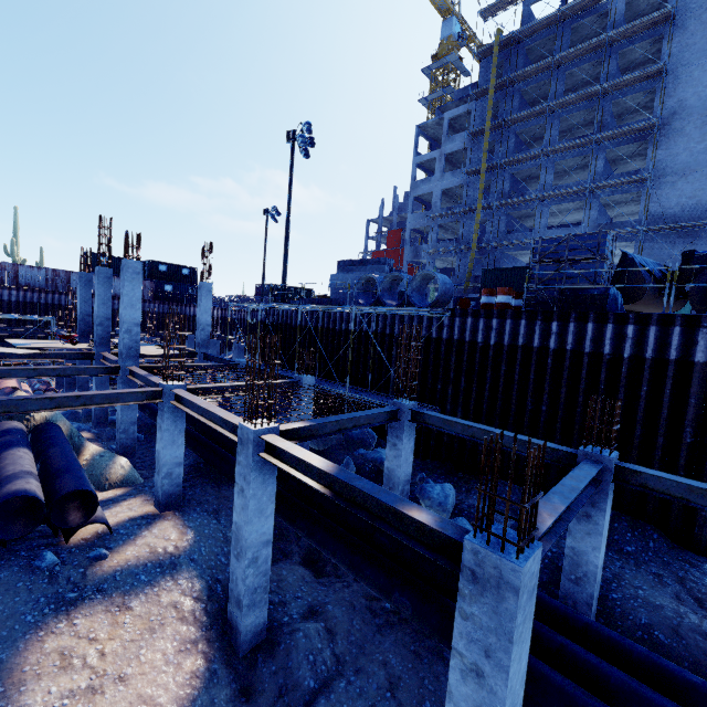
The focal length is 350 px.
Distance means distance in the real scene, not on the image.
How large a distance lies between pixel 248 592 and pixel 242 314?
49664 mm

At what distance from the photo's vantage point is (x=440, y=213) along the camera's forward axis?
3988 cm

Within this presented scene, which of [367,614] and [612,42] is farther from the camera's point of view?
[612,42]

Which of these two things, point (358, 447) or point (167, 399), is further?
point (358, 447)

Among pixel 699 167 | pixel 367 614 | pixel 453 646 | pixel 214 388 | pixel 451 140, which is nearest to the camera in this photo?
pixel 453 646

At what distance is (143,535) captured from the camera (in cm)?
934

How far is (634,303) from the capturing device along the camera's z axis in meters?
13.4

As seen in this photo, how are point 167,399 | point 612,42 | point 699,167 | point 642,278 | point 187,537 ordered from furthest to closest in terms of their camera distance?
1. point 612,42
2. point 699,167
3. point 642,278
4. point 167,399
5. point 187,537

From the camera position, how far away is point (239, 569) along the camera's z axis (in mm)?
7242

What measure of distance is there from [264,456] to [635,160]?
4274 centimetres

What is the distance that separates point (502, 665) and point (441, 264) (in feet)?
158

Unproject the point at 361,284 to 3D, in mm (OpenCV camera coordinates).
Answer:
(443, -3693, 18906)

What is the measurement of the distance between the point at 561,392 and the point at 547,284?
3.92m

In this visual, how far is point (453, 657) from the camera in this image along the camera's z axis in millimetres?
3881

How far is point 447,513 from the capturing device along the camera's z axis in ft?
35.3

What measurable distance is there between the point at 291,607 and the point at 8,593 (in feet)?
18.9

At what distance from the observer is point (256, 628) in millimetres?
7445

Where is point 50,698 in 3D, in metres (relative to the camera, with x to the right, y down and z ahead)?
(-4.85, 5.52, 5.65)

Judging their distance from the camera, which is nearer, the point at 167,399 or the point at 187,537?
the point at 187,537

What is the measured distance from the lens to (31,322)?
3388 cm

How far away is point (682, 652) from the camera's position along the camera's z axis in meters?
6.98

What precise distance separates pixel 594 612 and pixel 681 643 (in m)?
1.52

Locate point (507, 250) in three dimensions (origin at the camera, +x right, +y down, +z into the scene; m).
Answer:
(15.75, -10.56, 36.12)
